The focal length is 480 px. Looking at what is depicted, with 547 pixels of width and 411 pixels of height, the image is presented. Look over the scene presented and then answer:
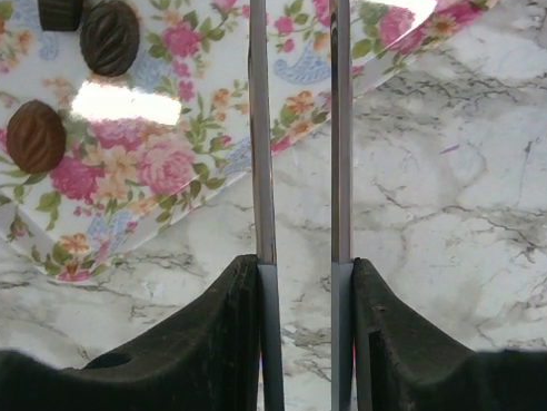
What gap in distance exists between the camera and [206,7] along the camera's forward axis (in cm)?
24.0

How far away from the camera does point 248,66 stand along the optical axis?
24.5 centimetres

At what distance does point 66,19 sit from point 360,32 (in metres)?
0.139

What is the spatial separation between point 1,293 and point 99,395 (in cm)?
29.8

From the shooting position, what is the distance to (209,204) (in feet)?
0.938

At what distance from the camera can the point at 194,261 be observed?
0.300m

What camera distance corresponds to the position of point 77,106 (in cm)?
25.8

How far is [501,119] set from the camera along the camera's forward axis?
10.69 inches

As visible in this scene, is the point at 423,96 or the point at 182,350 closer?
the point at 182,350

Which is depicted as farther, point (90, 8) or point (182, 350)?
point (90, 8)

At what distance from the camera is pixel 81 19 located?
23.8 cm

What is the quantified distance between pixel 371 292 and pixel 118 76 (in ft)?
0.633

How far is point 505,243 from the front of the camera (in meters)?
0.304

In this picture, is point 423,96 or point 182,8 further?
point 423,96

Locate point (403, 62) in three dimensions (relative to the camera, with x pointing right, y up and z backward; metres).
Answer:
(0.067, 0.073, -0.242)

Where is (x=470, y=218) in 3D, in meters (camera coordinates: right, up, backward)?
(0.126, -0.009, -0.296)

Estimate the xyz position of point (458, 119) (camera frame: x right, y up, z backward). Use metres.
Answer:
(0.108, 0.050, -0.271)

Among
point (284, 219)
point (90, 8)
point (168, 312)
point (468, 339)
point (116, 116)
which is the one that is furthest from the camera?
point (468, 339)

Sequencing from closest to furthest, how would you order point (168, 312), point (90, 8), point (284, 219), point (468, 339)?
point (90, 8) < point (284, 219) < point (168, 312) < point (468, 339)

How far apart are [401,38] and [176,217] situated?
0.154 metres

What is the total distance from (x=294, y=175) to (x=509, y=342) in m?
0.208

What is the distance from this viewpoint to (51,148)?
0.836ft

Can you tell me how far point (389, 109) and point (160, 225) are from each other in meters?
0.142
